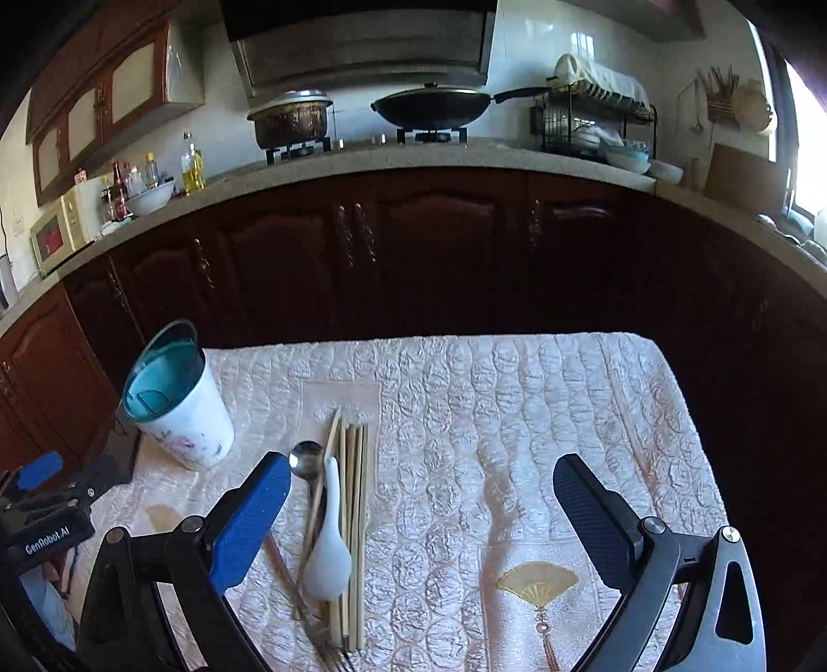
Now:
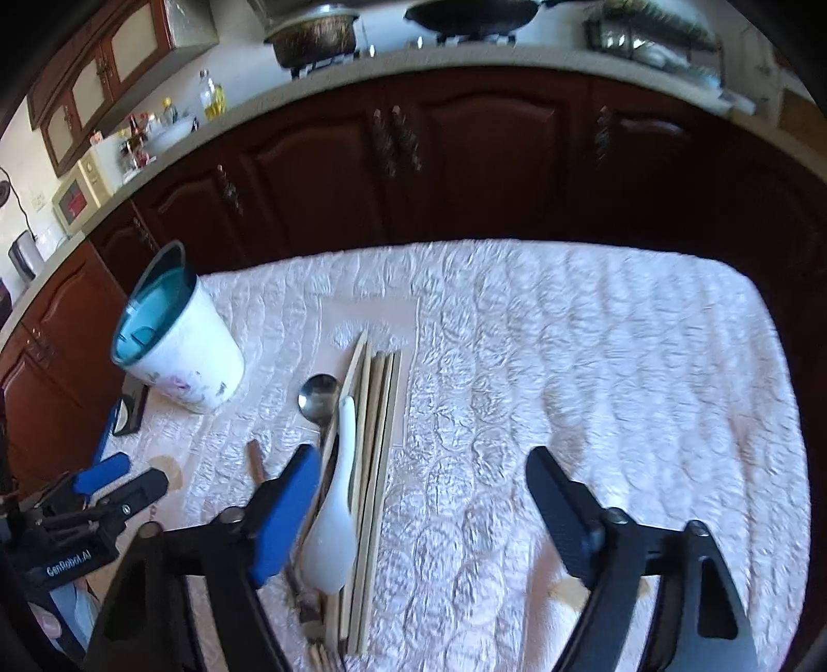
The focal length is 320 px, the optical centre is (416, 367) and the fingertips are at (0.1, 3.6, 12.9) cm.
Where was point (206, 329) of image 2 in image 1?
[211, 398]
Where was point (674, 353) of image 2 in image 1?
[581, 411]
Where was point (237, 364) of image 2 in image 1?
[229, 430]
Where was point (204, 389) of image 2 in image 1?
[205, 449]
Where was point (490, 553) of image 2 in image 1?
[449, 562]
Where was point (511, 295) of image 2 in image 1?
[451, 379]
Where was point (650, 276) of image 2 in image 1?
[560, 356]
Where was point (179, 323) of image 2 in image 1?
[193, 392]
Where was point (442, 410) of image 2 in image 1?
[403, 466]
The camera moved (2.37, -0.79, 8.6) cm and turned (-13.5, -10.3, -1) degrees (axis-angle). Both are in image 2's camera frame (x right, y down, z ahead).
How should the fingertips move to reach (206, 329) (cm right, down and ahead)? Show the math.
Match in image 1: (211, 398)
Lens distortion: large, but it mostly cancels out here
Without the rotation = (211, 398) rotated by (13.5, 10.3, 1) degrees = (284, 320)
Disparity in x = 284 - 206 = 78 px
Pixels from centre = 284 - 416 = -132 px
Depth = (focal length * move right - pixels from centre * move ahead) / disparity = (320 * 2.37 - (-132) * 8.6) / 78 = (758.4 - (-1135.2)) / 78 = 1893.6 / 78 = 24.3 cm
Right of the camera: about -19.0 cm
Down from the camera: about -3.5 cm
Offset = (right, down, depth) - fingertips = (-19.0, -3.5, 24.3) - (0.1, 3.6, 12.9) = (-19.1, -7.1, 11.4) cm
Would closing now pinch that exact spot? no
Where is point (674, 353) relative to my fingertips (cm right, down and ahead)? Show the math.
Match in image 1: (581, 411)
Lens distortion: too large to triangulate
Estimated depth: about 20.9 cm
Right of the camera: about 22.2 cm
Down from the camera: about -1.2 cm
Offset = (right, down, depth) - fingertips = (22.2, -1.2, 20.9) - (0.1, 3.6, 12.9) = (22.1, -4.8, 8.0) cm
Would closing now pinch that exact spot? no
